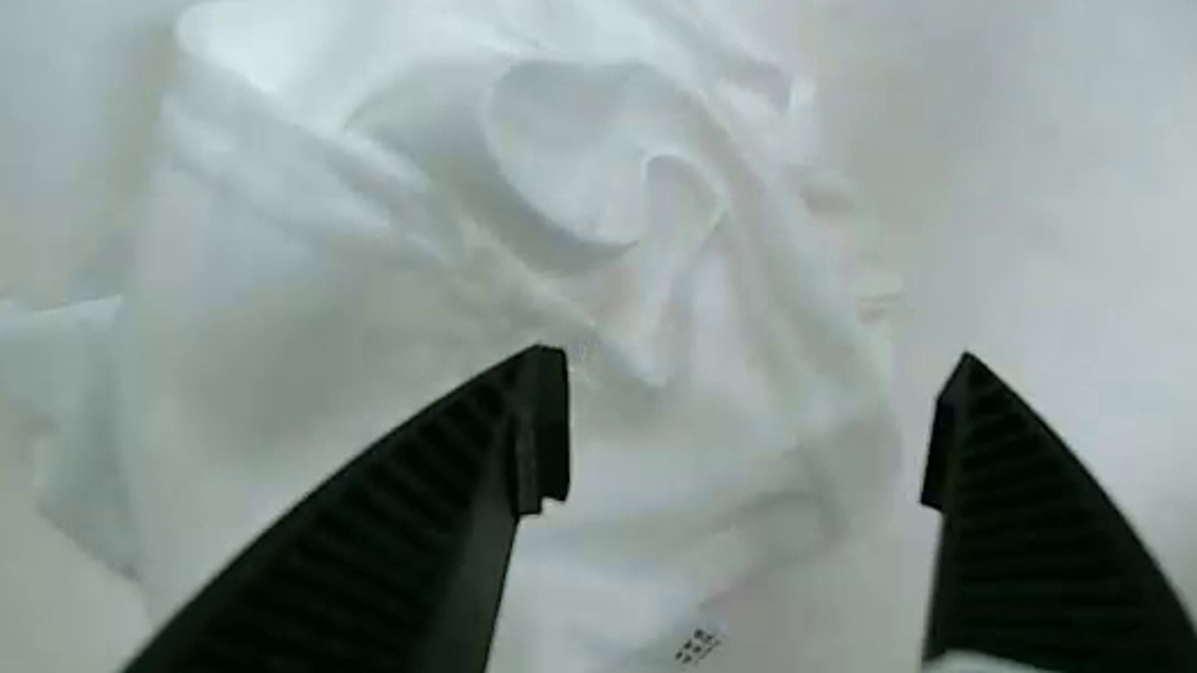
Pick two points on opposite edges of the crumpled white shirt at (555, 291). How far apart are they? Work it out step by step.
Actual size ≈ 20.3 cm
Edges: (35, 481), (851, 184)
Size in the image = sqrt((851 - 35)^2 + (481 - 184)^2) = 868 px
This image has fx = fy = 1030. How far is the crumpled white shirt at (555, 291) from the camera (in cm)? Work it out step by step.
Distance = focal length * actual size / size in the image = 1030 * 20.3 / 868 = 24.1 cm
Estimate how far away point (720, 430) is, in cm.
23.6
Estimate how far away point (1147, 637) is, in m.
0.082
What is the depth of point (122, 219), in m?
0.232
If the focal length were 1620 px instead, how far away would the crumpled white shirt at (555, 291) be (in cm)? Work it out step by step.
Distance = focal length * actual size / size in the image = 1620 * 20.3 / 868 = 37.9 cm
